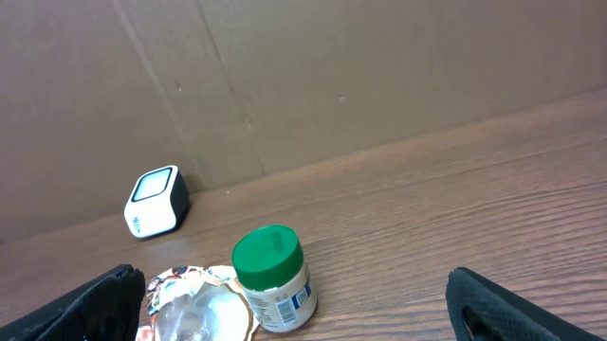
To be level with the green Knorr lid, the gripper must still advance 6 inches.
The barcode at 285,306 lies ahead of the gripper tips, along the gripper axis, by 5 inches.
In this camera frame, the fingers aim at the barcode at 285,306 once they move down.
